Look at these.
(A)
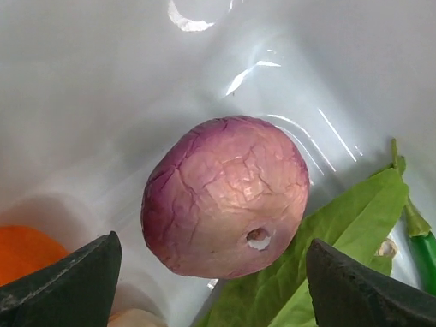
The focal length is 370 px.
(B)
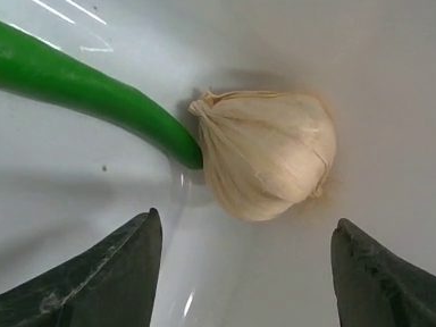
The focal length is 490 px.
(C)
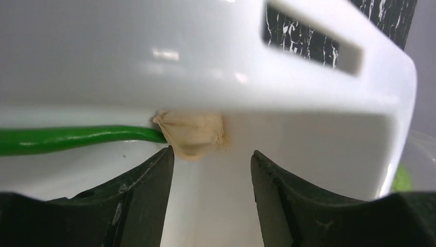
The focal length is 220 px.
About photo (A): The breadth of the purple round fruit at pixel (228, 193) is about 6.9 cm.
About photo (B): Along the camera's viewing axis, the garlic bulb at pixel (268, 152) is 15.6 cm out.
